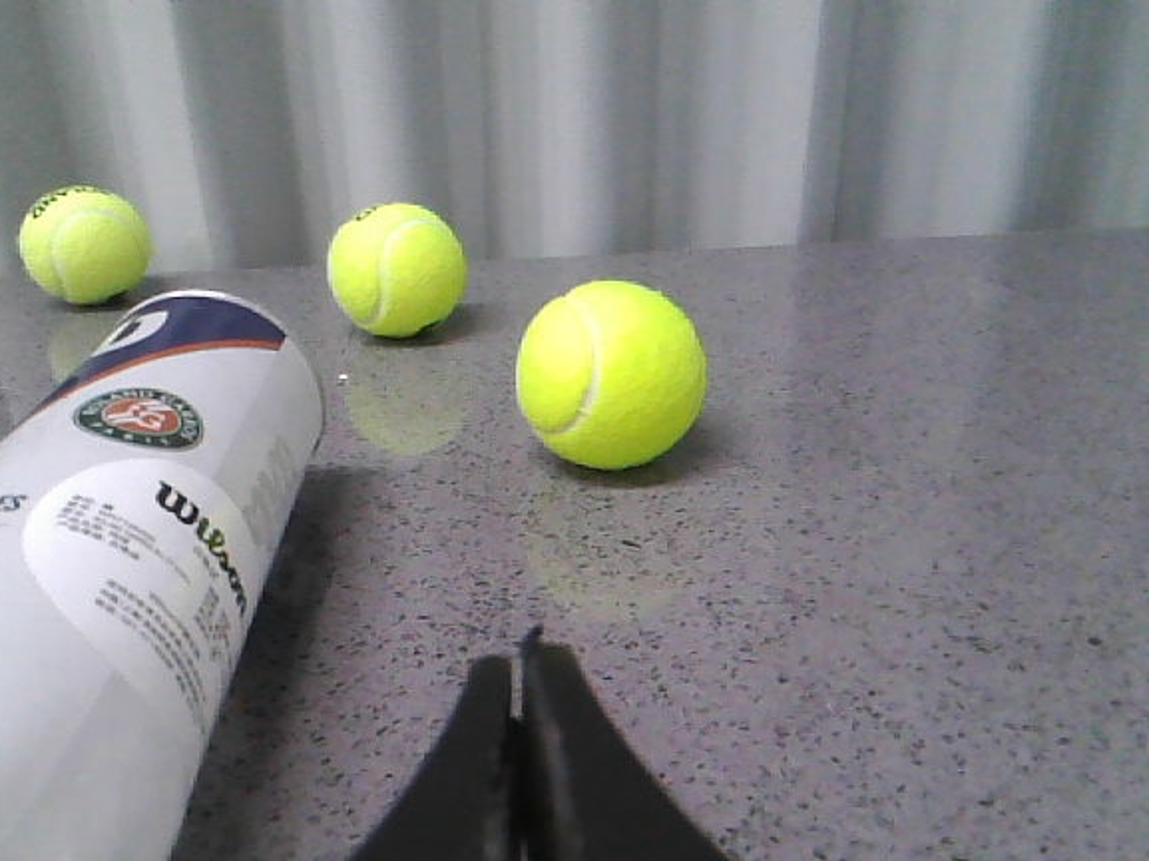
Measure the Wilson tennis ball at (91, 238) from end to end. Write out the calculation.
Physical size ≈ 6.7 cm
Edges: (29, 270), (139, 215)
Apparent size = √((139 − 29)² + (270 − 215)²) = 123 px
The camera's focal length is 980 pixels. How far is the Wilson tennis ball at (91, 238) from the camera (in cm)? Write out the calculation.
Depth = focal length × physical size / apparent size = 980 × 6.7 / 123 = 53.4 cm
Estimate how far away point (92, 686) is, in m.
0.164
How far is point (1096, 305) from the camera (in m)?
0.496
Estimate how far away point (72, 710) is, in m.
0.158
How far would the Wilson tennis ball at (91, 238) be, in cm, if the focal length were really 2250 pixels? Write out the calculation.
Depth = focal length × physical size / apparent size = 2250 × 6.7 / 123 = 122.6 cm
